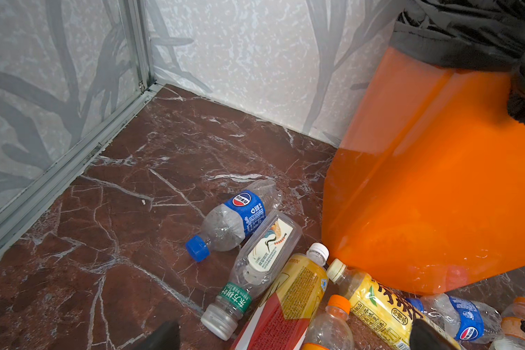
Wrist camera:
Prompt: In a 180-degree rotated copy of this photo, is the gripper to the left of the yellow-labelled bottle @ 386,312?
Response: no

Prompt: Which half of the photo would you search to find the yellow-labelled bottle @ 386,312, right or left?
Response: right

